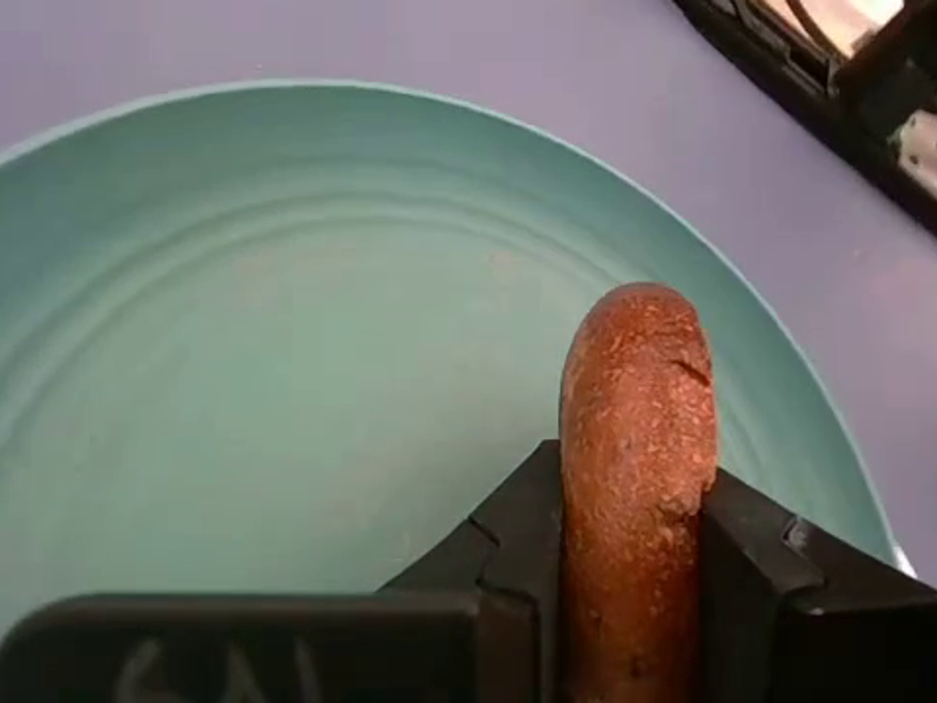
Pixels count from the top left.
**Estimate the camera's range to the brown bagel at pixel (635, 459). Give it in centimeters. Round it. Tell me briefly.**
Approximately 8 centimetres.

